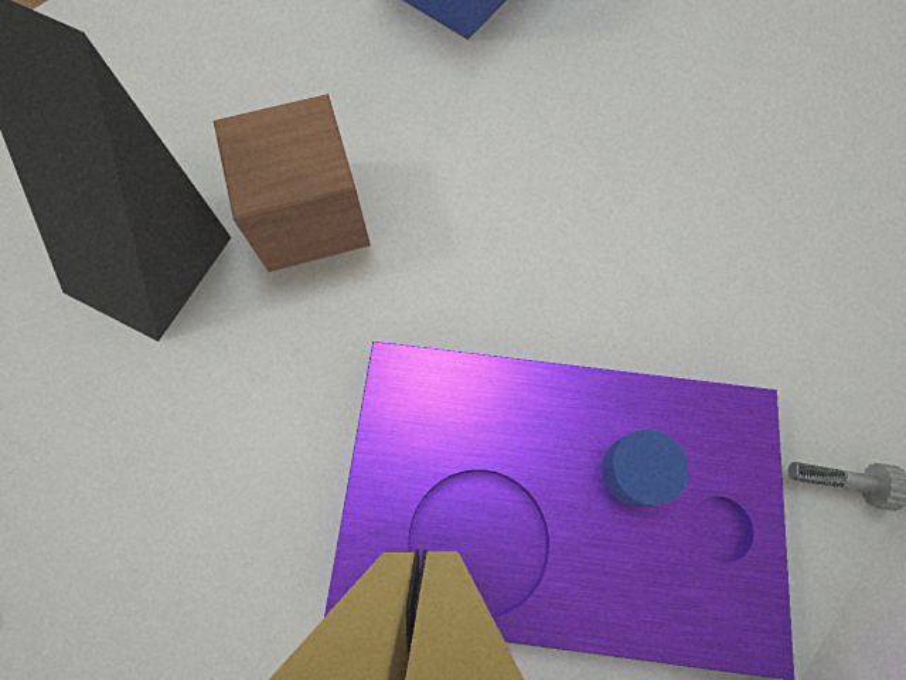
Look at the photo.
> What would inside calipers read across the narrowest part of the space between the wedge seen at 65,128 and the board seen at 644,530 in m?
0.07 metres.
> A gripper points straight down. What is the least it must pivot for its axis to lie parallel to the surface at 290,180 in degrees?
90 deg.
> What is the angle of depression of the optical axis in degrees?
71 deg.
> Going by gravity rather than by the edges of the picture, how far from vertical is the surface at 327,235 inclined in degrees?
0 deg.
